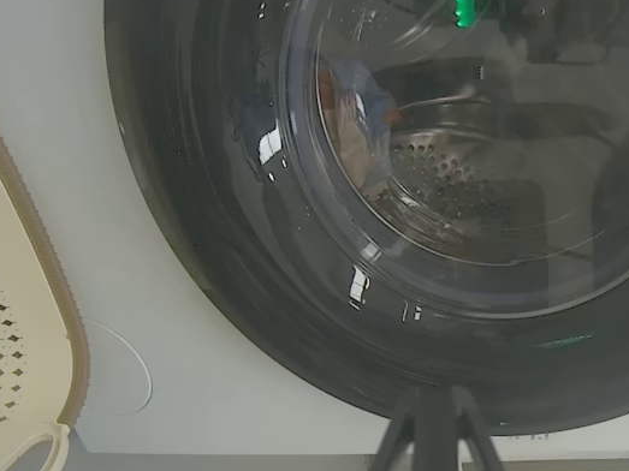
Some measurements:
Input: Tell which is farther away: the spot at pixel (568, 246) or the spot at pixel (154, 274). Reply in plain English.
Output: Of the spot at pixel (568, 246) and the spot at pixel (154, 274), the more remote from the camera is the spot at pixel (154, 274).
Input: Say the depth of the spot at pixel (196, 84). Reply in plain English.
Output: The spot at pixel (196, 84) lies at roughly 0.423 meters from the camera.
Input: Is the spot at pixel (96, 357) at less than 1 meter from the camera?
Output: Yes.
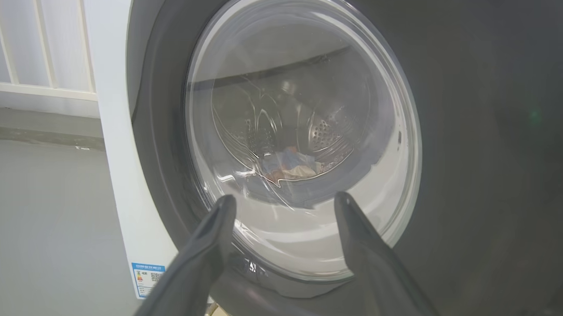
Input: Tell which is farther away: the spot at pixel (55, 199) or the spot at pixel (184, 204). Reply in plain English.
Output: Of the spot at pixel (55, 199) and the spot at pixel (184, 204), the more remote from the camera is the spot at pixel (55, 199).
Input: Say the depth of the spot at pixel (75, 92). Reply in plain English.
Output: The spot at pixel (75, 92) lies at roughly 1.201 meters from the camera.
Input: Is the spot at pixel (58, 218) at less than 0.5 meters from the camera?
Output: No.
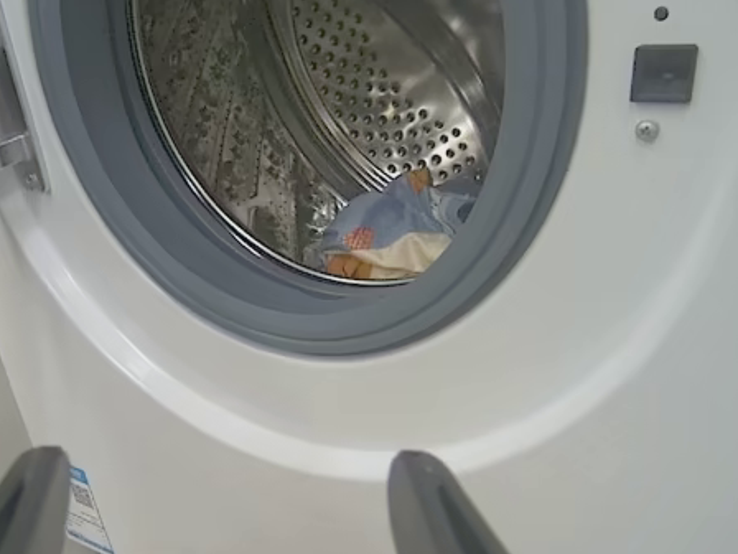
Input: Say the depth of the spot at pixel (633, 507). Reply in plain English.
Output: The spot at pixel (633, 507) lies at roughly 0.422 meters from the camera.
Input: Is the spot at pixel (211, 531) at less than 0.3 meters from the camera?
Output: No.
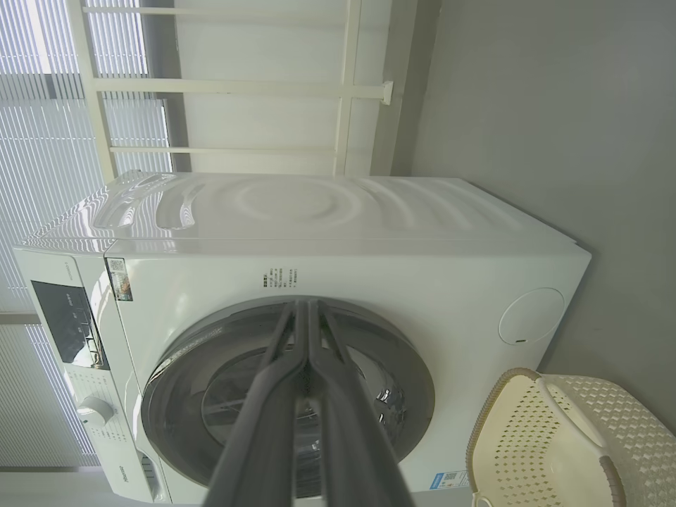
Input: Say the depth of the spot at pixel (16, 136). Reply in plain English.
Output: The spot at pixel (16, 136) lies at roughly 1.271 meters from the camera.
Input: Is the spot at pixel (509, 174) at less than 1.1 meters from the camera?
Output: Yes.
